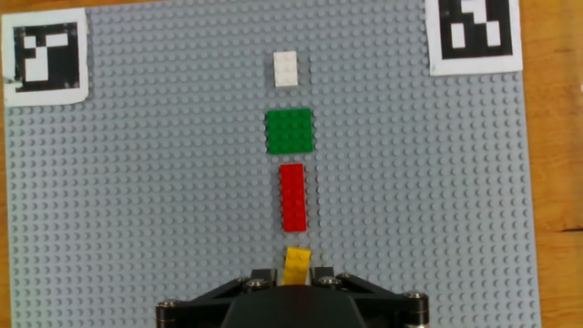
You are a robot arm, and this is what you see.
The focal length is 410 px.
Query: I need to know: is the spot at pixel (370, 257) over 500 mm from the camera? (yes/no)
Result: no
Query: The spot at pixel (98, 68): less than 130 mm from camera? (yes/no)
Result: no
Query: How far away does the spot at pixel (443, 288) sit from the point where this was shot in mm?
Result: 287
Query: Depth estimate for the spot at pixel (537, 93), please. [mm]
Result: 292
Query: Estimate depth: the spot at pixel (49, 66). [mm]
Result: 306
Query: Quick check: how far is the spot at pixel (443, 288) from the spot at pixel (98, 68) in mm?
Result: 294
